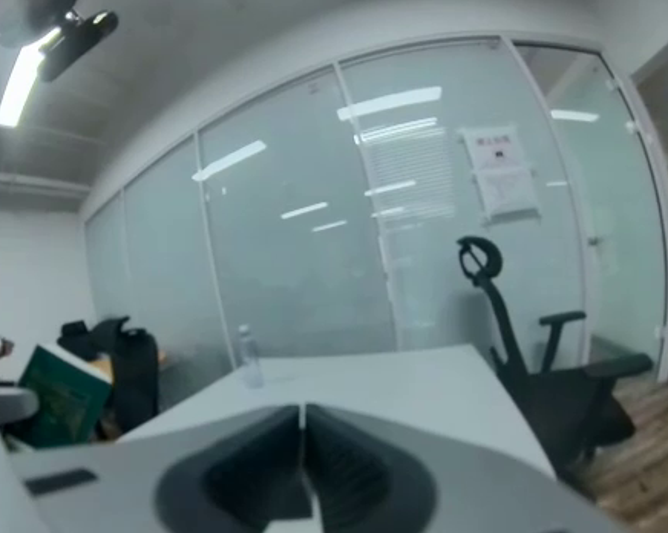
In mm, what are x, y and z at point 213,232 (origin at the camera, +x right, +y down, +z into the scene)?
(-799, -248, 1417)

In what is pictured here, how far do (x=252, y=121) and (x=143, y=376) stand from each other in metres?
1.577

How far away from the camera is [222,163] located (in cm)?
140.6

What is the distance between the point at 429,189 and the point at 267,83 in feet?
4.139

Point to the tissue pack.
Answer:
[63,391]

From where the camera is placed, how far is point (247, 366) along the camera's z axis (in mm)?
725

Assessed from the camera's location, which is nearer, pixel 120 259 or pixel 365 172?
pixel 365 172

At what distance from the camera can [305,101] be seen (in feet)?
4.157

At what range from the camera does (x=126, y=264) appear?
1711mm

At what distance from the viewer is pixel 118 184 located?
1.758 m

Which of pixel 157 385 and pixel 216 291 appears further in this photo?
pixel 216 291

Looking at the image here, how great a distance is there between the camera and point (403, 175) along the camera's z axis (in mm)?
1145

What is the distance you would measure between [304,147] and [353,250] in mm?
662

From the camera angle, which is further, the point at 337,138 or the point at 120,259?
the point at 120,259

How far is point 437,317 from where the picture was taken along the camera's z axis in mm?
1104

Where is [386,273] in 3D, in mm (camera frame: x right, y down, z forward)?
(267, 32, 1161)

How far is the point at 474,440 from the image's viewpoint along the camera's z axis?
0.335m

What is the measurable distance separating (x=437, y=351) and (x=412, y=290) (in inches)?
15.44
